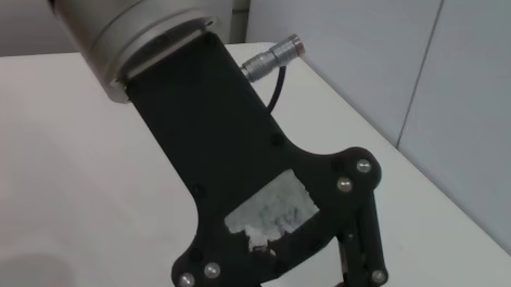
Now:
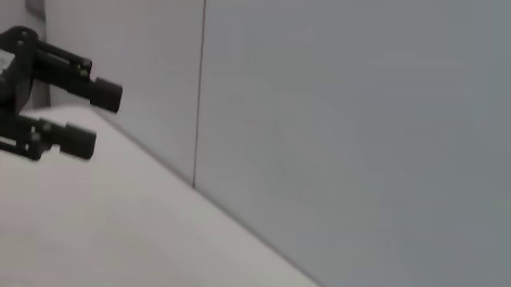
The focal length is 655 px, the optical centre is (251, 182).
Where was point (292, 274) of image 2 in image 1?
[506, 265]
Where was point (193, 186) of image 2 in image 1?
[396, 147]
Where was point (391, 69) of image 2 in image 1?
out of view
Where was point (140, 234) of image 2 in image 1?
hidden
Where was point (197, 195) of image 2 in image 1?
[401, 158]
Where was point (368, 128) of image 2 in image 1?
out of view
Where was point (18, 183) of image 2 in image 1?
hidden
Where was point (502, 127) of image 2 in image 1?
out of view
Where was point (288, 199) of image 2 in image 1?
out of view
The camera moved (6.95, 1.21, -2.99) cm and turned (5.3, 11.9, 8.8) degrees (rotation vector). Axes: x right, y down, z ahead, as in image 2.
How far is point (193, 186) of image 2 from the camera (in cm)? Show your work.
Match in image 1: (396, 147)
Lens distortion: small
Corrected for the turn = (396, 147) rotated by (-5.3, -11.9, -8.8) degrees = (256, 197)
Parallax in x = 256 - 193 = 63 px
Pixels from centre = 256 - 251 = 5 px
Depth = (focal length * move right - pixels from centre * move ahead) / parallax = (655 * 6.95 - 5 * (-2.99)) / 63 = (4552.25 - (-14.95)) / 63 = 4567.2 / 63 = 72.5 cm
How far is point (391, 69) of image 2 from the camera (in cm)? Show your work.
Match in image 1: out of view, so can't triangulate
Estimated depth ~ 47.5 cm
